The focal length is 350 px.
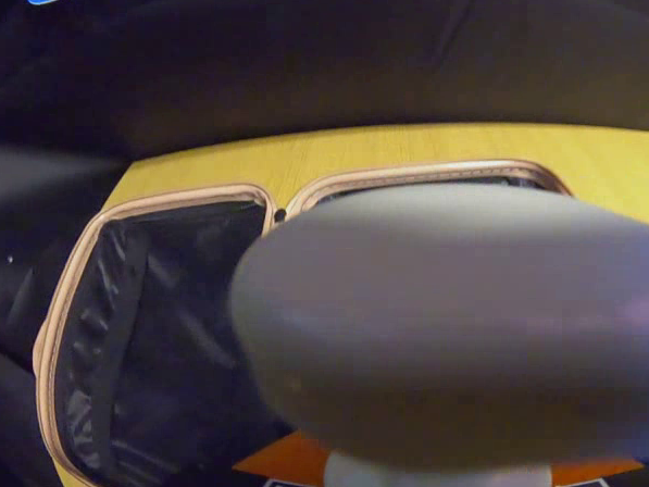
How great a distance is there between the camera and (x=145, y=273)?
298 mm

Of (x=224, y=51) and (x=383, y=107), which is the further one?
(x=383, y=107)

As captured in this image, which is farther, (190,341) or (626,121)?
(626,121)

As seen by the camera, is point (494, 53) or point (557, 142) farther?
point (557, 142)

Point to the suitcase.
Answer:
(60, 315)

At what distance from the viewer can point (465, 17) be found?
0.815ft

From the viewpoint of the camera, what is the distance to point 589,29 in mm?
218

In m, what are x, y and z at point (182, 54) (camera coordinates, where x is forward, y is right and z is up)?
(0.297, -0.171, 0.215)

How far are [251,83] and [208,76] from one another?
53 millimetres

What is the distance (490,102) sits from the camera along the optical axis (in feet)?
1.182

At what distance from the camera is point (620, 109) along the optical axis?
12.40 inches

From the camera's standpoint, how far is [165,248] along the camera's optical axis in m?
0.310

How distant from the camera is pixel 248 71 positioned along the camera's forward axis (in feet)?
1.088

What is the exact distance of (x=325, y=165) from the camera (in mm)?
416

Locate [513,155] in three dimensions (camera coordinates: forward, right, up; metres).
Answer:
(0.367, 0.225, 0.126)

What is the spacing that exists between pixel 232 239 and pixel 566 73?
41.1 centimetres

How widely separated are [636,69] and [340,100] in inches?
14.76

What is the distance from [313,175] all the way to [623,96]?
426 mm
